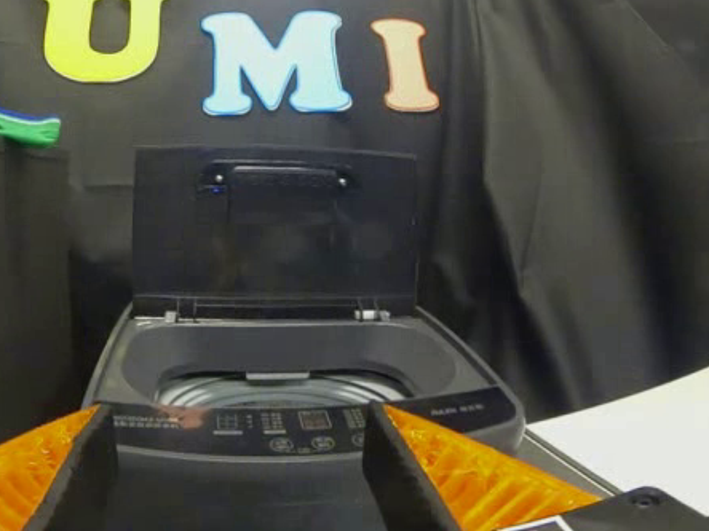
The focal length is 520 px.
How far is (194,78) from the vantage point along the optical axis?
1073 mm

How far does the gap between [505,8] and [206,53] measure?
34.29 inches

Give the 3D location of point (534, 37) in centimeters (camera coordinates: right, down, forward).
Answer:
(51.1, -66.6, 121.6)

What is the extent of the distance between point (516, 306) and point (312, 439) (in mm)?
890

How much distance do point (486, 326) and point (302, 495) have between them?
3.448 ft

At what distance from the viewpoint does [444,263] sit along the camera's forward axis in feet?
4.54

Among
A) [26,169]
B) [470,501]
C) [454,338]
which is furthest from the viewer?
[454,338]

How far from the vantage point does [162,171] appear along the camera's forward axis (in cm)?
58.5

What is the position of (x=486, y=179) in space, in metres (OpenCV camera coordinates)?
(0.327, -0.230, 1.234)

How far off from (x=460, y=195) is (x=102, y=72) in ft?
3.13

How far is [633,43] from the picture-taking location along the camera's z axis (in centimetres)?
94.6

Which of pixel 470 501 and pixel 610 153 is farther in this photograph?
pixel 610 153

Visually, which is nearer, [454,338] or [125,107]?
[454,338]

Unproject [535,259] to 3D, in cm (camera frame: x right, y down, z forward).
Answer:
(41.5, -0.7, 114.6)

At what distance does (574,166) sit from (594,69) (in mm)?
267

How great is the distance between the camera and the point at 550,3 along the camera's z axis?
3.723 feet

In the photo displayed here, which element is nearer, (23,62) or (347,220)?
(347,220)

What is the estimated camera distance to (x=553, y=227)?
1127 mm

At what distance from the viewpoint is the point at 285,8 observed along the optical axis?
3.734 ft

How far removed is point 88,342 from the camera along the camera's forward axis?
101.9 cm

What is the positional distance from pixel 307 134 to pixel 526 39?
0.68 meters

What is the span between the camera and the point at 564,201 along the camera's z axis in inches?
43.91

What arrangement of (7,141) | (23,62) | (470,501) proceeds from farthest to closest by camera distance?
(23,62) > (7,141) > (470,501)
